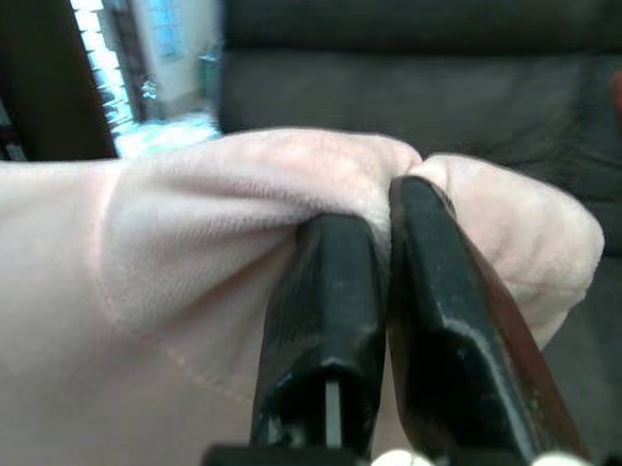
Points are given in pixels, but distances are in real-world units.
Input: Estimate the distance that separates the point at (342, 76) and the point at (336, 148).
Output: 30.1in or so.
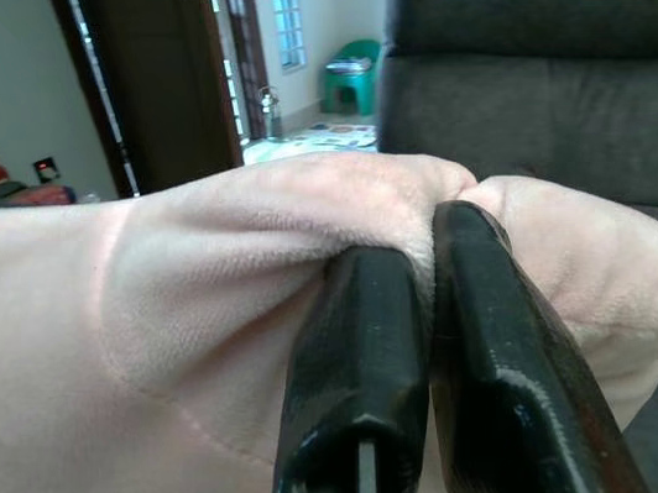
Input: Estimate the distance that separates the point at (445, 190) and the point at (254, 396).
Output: 2.1in or so.
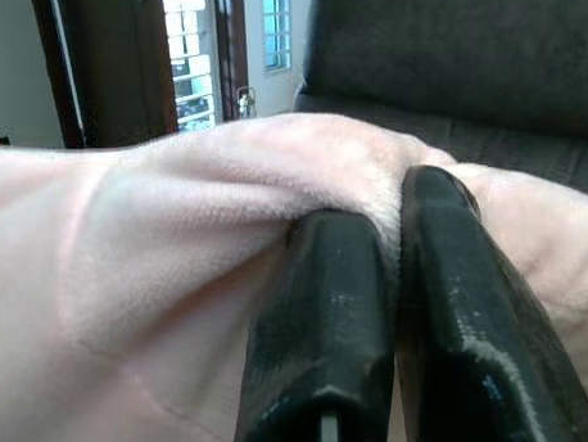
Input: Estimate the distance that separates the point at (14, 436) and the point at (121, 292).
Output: 1.5in or so.
